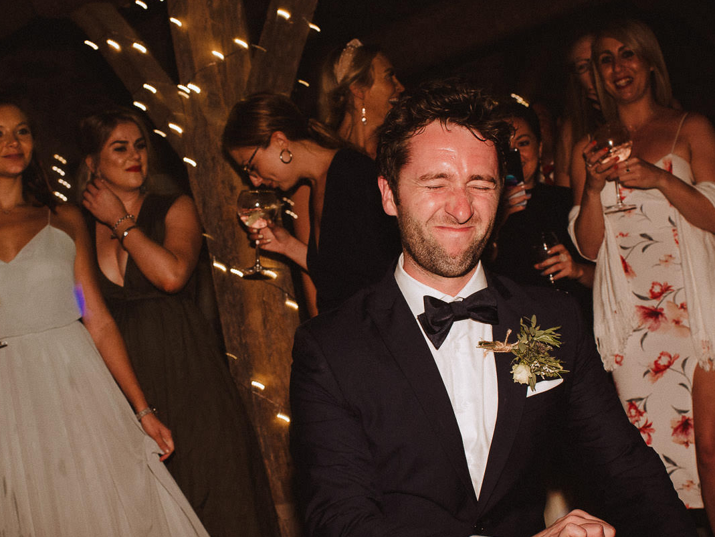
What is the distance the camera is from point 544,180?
4732 mm

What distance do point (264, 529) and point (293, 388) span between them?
1.55 m

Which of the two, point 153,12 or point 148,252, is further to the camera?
point 153,12

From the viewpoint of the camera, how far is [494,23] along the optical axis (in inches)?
229

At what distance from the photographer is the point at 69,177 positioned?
7.44m

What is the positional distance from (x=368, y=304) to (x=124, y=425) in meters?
1.39

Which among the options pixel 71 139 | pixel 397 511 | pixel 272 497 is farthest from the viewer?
pixel 71 139

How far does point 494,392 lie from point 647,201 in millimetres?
1486

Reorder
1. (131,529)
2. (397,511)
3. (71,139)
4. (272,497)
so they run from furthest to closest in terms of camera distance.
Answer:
(71,139) > (272,497) > (131,529) > (397,511)

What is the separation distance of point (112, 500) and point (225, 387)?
627mm

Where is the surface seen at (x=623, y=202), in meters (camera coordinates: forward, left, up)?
(3.02, -0.95, 0.23)

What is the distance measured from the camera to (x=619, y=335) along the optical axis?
3.02m

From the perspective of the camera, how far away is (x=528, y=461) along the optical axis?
1675mm

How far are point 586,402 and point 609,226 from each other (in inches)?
56.5

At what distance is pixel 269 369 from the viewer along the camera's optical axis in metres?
3.43

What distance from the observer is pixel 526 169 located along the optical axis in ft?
12.8

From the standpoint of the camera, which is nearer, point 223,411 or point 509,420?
point 509,420

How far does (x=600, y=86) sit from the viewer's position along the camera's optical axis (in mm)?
3130

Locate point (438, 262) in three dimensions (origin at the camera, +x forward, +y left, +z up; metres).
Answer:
(1.74, -0.17, 0.01)

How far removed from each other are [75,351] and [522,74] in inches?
283

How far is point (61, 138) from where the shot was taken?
7460 millimetres

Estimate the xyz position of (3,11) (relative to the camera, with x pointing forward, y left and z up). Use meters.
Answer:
(4.46, 1.91, 1.38)
